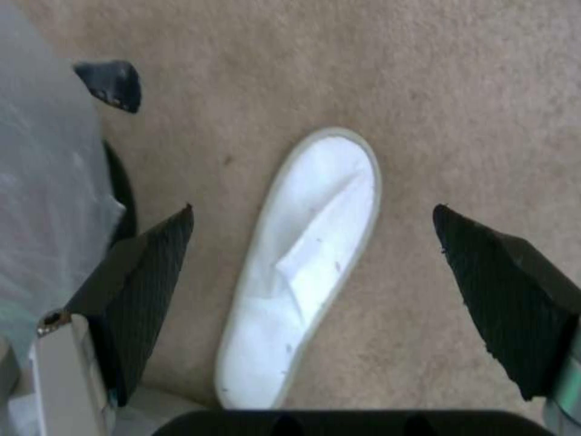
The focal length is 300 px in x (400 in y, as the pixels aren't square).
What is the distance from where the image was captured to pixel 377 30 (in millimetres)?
320

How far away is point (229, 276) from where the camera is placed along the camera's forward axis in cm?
34.2

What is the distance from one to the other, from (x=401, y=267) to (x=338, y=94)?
0.162m

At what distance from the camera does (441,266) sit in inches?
12.91

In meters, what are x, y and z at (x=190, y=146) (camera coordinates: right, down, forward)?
(-0.117, -0.063, 0.340)

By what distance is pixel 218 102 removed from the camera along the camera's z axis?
1.102 ft

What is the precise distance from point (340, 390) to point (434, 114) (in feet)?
0.842

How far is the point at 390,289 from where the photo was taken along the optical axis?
1.091 ft

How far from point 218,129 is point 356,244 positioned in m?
0.183

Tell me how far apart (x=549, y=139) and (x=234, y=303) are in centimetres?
36.5

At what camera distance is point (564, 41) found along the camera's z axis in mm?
307

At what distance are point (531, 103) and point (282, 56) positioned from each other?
271 mm

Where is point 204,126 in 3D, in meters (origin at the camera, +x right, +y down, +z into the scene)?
(-0.101, -0.079, 0.338)

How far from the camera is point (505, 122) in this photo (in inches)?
12.42

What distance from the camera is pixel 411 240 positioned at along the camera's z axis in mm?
329

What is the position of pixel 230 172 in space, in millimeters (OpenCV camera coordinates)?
(-71, -40, 339)

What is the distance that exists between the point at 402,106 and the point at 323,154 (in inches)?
3.92

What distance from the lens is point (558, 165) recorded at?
0.314 metres
